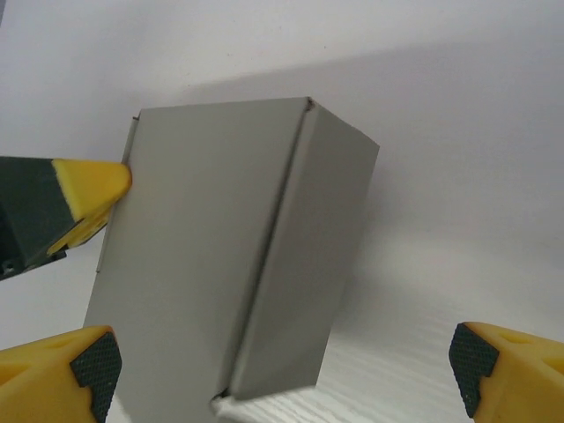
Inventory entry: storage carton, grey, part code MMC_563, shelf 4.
- Tell me the distance between the camera and the table near x=457, y=132.
- Around 14.7 centimetres
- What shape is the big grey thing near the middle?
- It is a rectangular block shape with flat faces and straight edges.
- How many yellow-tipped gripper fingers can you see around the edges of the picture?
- Three.
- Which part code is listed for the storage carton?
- MMC_563
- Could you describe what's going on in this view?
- A plain object rests on a pale, smooth surface, seen close up from above. Dark gripper parts with yellow ends reach in from the left and the lower corners. The lighting is soft and leaves faint shadows on the surface.
